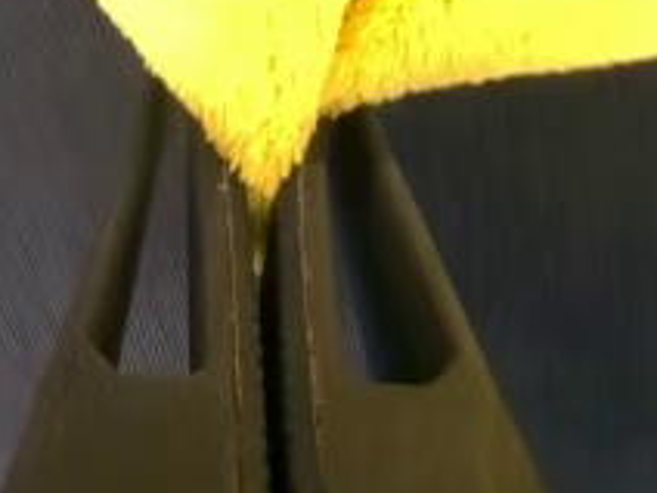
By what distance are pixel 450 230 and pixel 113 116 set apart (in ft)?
0.207

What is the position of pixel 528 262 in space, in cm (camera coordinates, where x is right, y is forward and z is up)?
(3.5, 18.9, -0.2)

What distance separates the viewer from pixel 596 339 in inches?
7.95

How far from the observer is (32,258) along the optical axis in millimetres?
170

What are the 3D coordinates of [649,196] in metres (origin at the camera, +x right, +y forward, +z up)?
(0.054, 0.186, 0.009)

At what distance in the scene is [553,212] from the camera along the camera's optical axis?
184 millimetres

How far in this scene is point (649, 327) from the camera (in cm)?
20.2

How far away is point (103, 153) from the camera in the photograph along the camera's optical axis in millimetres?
162

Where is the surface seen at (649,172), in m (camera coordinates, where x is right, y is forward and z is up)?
(0.054, 0.183, 0.013)

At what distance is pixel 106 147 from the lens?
161 millimetres

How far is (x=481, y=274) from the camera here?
0.189m

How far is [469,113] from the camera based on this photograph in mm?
170

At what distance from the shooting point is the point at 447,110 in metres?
0.169
